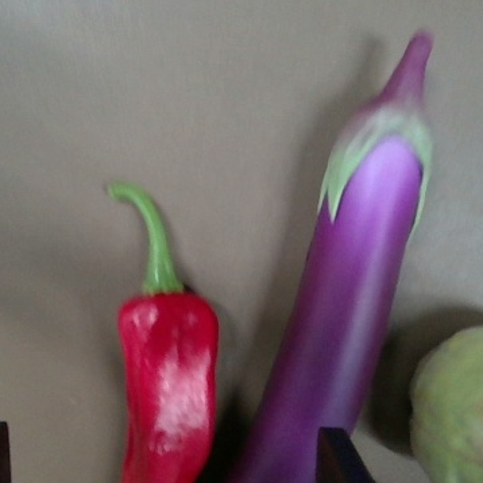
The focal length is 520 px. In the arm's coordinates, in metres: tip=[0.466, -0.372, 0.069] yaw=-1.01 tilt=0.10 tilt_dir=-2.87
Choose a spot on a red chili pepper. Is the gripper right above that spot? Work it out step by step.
Red chili pepper: pixel (167, 327)
Where the gripper would land: (174, 396)
Gap right in the picture: about -0.002 m
Gap up in the picture: about 0.027 m
Picture right, in the arm's axes = (cos(yaw), sin(yaw)) = (cos(-1.01), sin(-1.01)) = (0.532, -0.847)
Picture up, in the arm's axes = (-sin(yaw), cos(yaw)) = (0.847, 0.532)
Move = gap right * picture right + gap up * picture up = -0.002 * (0.532, -0.847) + 0.027 * (0.847, 0.532) = (0.022, 0.016) m
Goal = tip + move = (0.466, -0.372) + (0.022, 0.016) = (0.488, -0.356) m
Length of the move = sqrt(0.022^2 + 0.016^2) = 0.027 m
Lined up (within 0.02 m)? 0.027 >= 0.02, so no
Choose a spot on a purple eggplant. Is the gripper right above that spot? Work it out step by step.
Purple eggplant: pixel (374, 185)
Where the gripper would land: (174, 396)
Gap right in the picture: about 0.074 m
Gap up in the picture: about 0.082 m
Picture right, in the arm's axes = (cos(yaw), sin(yaw)) = (cos(-1.01), sin(-1.01)) = (0.532, -0.847)
Picture up, in the arm's axes = (-sin(yaw), cos(yaw)) = (0.847, 0.532)
Move = gap right * picture right + gap up * picture up = 0.074 * (0.532, -0.847) + 0.082 * (0.847, 0.532) = (0.109, -0.019) m
Goal = tip + move = (0.466, -0.372) + (0.109, -0.019) = (0.575, -0.391) m
Length of the move = sqrt(0.109^2 + (-0.019)^2) = 0.111 m
Lined up (within 0.02 m)? 0.111 >= 0.02, so no
